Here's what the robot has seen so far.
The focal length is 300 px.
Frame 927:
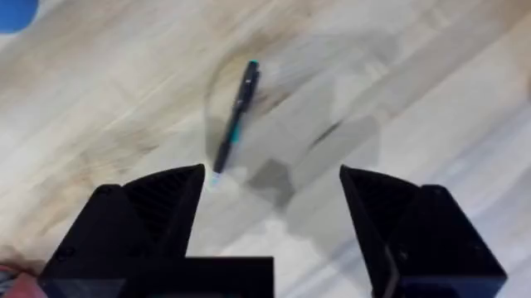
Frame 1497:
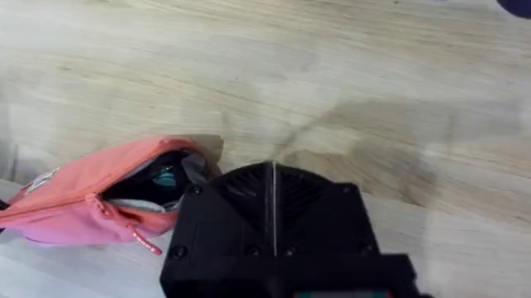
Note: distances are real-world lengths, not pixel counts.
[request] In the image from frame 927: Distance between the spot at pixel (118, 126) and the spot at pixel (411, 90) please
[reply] 32.7 cm
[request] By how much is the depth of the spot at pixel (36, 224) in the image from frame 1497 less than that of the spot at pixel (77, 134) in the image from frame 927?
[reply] 7.9 cm
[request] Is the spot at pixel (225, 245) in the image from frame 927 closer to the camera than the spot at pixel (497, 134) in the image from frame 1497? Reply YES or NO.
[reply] NO
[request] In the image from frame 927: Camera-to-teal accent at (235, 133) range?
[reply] 33.1 cm
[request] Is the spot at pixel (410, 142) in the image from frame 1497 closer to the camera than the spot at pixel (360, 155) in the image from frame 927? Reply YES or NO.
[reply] YES
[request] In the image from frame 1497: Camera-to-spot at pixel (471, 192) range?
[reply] 26.5 cm
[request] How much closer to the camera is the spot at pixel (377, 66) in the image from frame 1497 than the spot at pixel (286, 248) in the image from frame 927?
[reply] 6.7 cm
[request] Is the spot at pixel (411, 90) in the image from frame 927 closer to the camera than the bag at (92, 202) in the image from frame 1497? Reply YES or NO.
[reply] NO
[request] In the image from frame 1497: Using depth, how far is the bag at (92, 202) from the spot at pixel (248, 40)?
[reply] 20.4 cm
